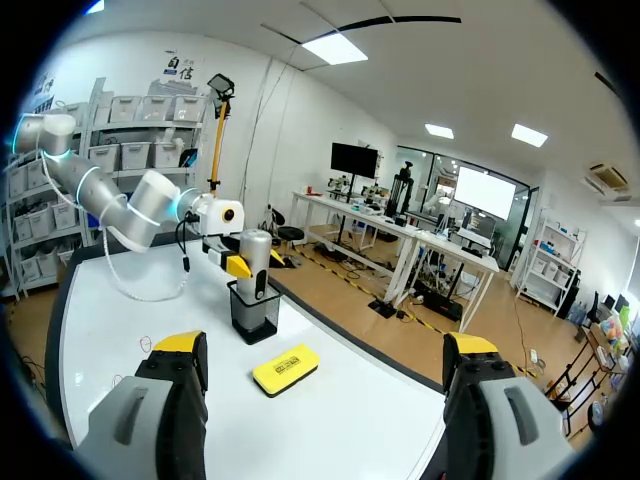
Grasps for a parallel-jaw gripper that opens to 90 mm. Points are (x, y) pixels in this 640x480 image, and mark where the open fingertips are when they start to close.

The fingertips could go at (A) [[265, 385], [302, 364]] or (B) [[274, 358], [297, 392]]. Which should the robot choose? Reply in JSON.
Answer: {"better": "B", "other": "too_narrow"}

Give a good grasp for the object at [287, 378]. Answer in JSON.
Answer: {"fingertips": [[266, 358], [302, 393]]}

